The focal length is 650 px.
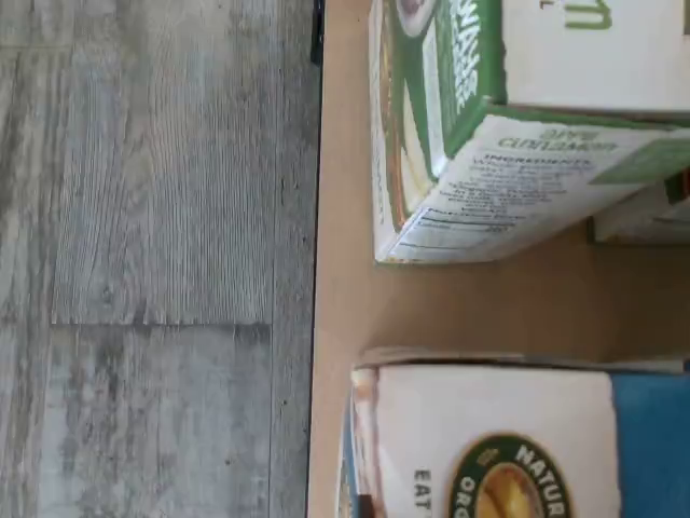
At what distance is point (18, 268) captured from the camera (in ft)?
1.30

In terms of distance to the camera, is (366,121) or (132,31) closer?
(366,121)

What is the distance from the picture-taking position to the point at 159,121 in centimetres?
41.4

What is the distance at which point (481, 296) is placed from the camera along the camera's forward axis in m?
0.32

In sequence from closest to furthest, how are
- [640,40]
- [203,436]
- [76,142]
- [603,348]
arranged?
[640,40] → [603,348] → [203,436] → [76,142]

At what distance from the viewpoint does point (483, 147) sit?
14.5cm

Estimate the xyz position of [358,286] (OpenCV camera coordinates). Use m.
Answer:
(0.002, 0.008, 0.323)

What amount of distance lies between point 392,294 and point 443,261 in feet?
0.10

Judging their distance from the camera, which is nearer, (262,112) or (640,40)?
(640,40)

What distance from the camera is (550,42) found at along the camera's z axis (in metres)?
0.13

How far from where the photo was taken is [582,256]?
1.081ft

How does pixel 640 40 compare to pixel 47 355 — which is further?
pixel 47 355

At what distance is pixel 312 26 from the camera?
0.43 m

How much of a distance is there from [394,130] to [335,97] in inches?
4.50

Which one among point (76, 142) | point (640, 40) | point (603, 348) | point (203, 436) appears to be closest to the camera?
point (640, 40)

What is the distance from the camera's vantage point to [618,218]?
0.979 ft

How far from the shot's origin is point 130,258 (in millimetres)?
400

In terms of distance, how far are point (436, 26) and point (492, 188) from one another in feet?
0.15

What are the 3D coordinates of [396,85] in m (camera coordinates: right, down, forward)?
(0.014, -0.064, 0.224)

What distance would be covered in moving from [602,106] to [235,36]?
1.128 ft

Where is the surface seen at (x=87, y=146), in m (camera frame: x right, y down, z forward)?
(-0.167, -0.078, 0.410)

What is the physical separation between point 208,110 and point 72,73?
0.09m

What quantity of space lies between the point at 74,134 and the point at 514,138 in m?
0.35
